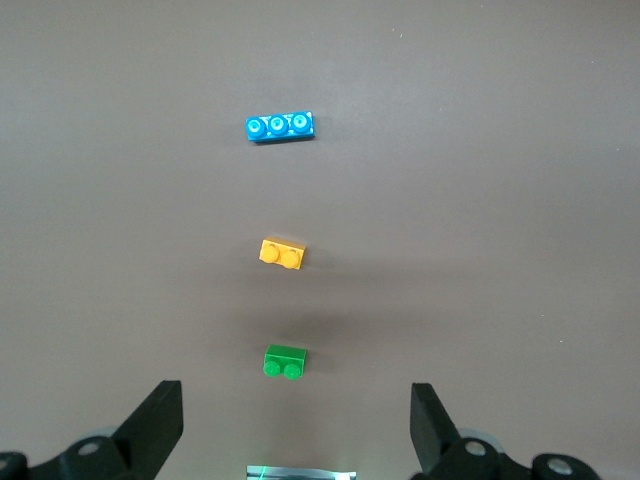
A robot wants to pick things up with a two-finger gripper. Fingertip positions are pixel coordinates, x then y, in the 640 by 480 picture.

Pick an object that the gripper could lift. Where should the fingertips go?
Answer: [[280, 110], [284, 146]]

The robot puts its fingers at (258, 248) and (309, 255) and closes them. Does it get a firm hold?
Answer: Yes

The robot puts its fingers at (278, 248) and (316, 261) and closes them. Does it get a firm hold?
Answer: No

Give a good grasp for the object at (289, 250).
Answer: [[280, 266], [286, 235]]

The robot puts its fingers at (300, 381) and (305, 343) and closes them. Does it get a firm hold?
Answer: Yes

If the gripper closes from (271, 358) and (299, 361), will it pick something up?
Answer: No

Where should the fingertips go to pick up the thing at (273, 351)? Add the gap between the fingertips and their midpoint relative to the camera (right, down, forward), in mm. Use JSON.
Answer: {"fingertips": [[261, 356], [310, 362]], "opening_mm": 80, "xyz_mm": [-61, 187, 626]}

